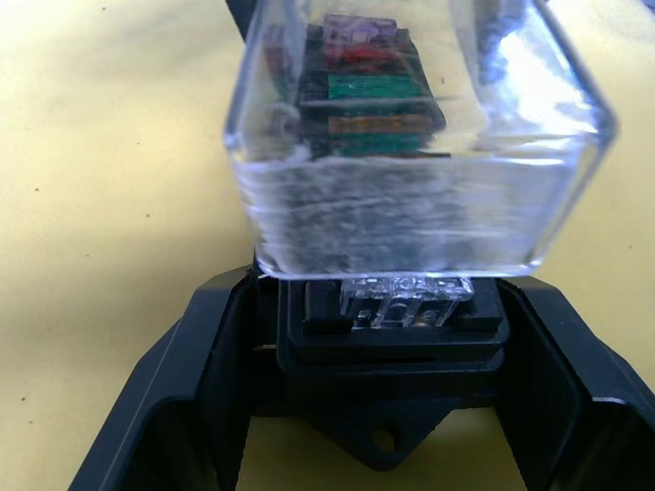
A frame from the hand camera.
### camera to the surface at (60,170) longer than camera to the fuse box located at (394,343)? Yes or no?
yes

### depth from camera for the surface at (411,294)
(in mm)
63mm

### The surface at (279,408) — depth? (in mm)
76mm

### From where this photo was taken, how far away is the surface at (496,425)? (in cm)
8.3cm

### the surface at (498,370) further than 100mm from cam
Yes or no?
no

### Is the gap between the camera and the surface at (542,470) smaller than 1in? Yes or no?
no

